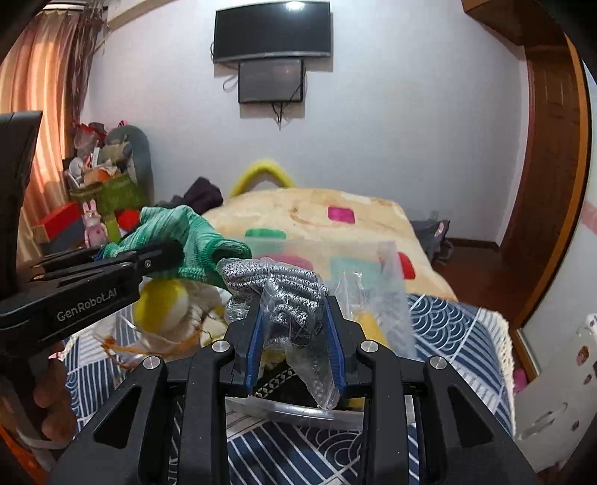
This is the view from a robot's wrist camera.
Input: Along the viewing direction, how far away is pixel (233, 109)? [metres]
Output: 1.256 metres
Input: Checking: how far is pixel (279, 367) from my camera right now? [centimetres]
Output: 14.1 centimetres
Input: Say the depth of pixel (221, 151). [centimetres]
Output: 141.2 centimetres
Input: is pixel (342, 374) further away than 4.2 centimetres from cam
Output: Yes
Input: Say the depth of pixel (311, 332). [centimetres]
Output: 10.9 centimetres
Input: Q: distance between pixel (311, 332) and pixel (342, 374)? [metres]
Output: 0.042 metres
